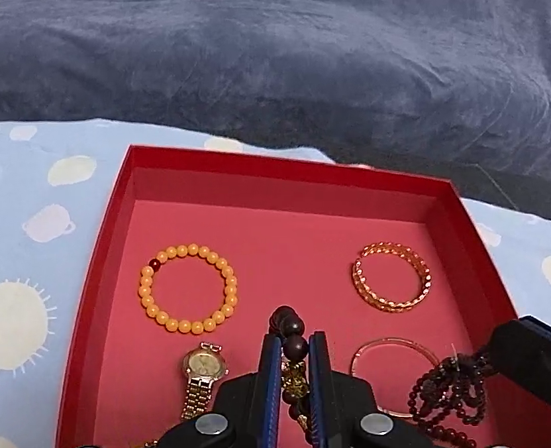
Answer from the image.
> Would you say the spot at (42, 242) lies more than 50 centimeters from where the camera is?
no
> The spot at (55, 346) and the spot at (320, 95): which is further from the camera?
the spot at (320, 95)
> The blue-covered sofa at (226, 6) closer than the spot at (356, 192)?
no
